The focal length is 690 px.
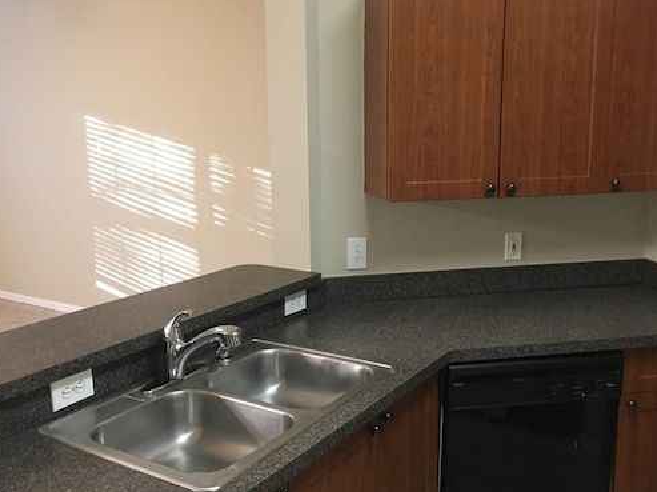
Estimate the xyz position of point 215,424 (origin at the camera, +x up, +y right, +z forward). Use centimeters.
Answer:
(-48, -30, 184)

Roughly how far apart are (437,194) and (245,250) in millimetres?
2788

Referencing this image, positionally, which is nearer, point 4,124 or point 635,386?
point 635,386

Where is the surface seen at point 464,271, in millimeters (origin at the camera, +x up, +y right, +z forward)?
(-105, 562, 2844)

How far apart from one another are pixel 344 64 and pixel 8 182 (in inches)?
194

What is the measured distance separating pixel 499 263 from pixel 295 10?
51.3 inches

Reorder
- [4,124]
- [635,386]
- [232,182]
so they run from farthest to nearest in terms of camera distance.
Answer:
[4,124] > [232,182] > [635,386]

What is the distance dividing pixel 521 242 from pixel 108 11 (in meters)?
3.96

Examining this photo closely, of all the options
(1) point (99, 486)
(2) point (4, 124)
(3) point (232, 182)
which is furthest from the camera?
(2) point (4, 124)

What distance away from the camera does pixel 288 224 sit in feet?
8.80

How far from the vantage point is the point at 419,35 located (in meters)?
2.32

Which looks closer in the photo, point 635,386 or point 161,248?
point 635,386

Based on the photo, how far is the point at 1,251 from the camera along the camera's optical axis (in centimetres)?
667

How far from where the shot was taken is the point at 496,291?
2.87m

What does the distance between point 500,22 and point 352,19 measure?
548 mm

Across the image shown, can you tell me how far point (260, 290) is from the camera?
236 cm

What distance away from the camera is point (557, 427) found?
7.52ft

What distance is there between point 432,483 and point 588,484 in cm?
58

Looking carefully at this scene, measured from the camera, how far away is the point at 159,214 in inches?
213

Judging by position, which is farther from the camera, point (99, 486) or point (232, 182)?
point (232, 182)

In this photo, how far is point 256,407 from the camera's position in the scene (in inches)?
69.1

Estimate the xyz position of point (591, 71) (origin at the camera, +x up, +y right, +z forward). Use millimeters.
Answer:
(614, 924, 2425)

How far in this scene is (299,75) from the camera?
252 cm
